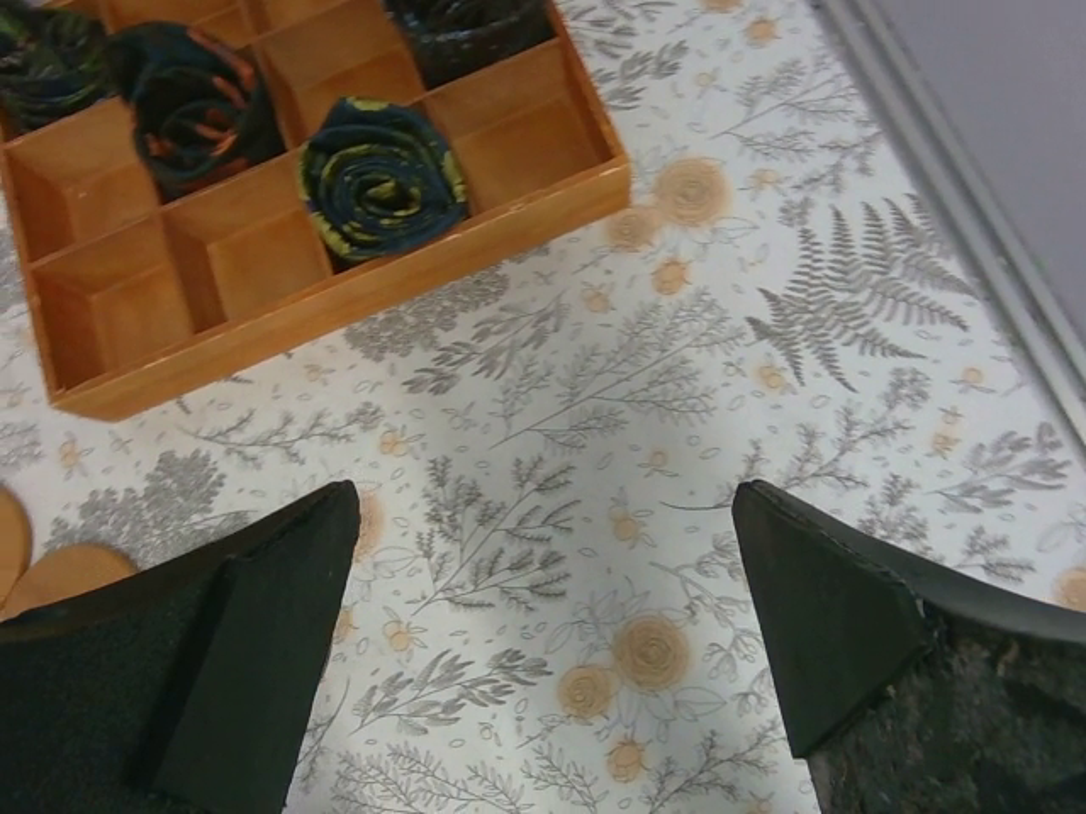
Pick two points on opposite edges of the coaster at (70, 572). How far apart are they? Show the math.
True size ≈ 6.8 cm
Edge pixels: (11, 591), (120, 554)
Size in the image = sqrt((120 - 11)^2 + (591 - 554)^2) = 115 px
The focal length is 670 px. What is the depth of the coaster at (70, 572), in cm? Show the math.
Distance from the camera = focal length * true size / size in the image = 670 * 6.8 / 115 = 39.6 cm
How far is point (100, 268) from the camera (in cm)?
40.2
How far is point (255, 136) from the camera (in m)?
0.37
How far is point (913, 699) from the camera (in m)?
0.08
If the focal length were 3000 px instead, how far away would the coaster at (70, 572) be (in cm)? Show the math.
Distance from the camera = focal length * true size / size in the image = 3000 * 6.8 / 115 = 177.4 cm
